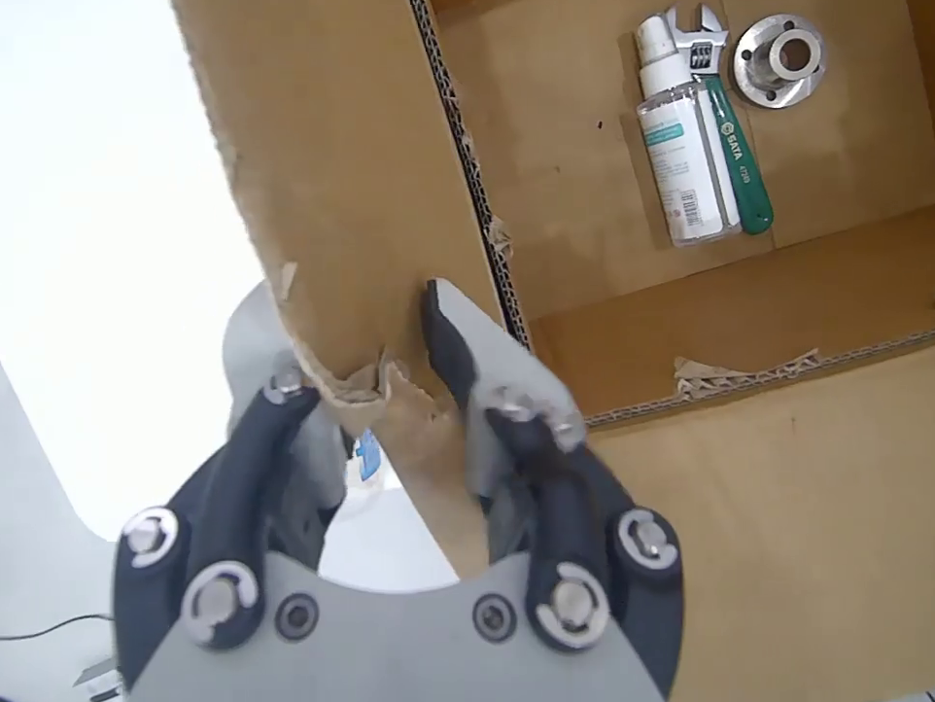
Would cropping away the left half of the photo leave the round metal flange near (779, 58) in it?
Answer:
yes
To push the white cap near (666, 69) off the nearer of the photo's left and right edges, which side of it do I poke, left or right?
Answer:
left
